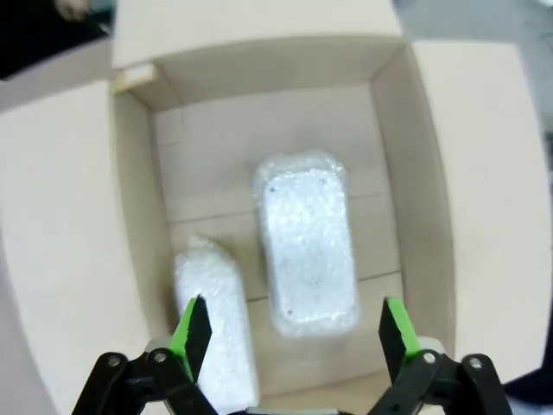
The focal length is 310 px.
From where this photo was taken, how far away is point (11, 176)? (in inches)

About 7.4 in.

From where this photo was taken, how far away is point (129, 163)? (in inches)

About 9.3 in.

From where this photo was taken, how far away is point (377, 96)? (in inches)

About 12.5 in.

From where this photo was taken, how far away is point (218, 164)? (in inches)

About 12.5 in.

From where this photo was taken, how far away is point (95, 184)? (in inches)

About 8.1 in.

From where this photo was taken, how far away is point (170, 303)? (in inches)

About 10.9 in.

